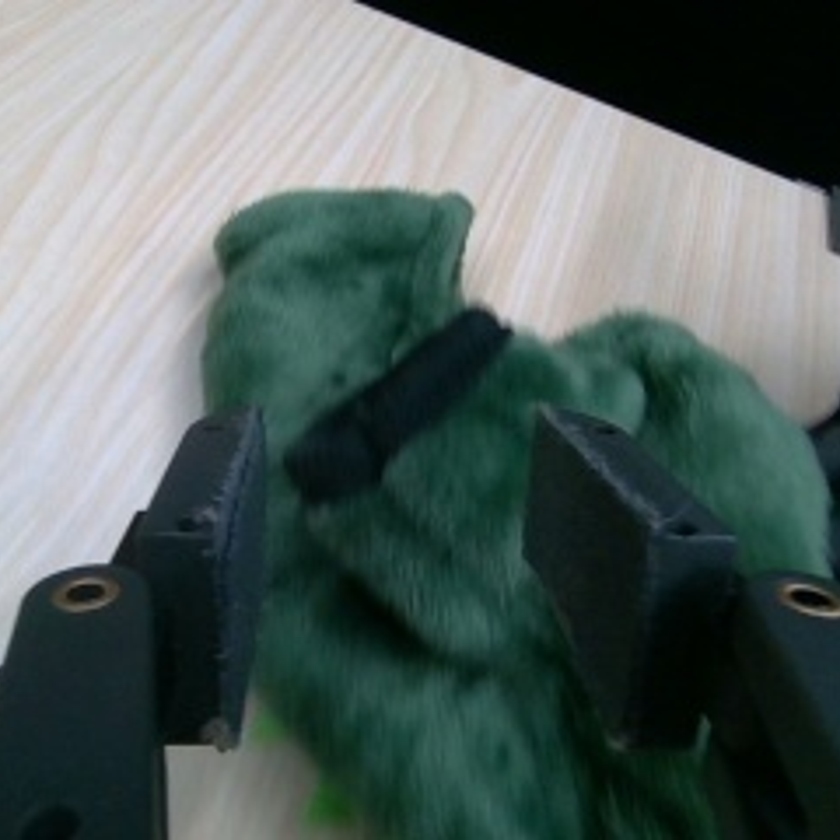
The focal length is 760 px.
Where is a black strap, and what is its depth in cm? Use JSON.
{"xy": [341, 456], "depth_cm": 15.1}
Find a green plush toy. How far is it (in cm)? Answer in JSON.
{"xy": [411, 659], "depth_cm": 14.9}
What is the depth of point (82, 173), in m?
0.255
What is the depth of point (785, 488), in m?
0.159
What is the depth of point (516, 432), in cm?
16.3
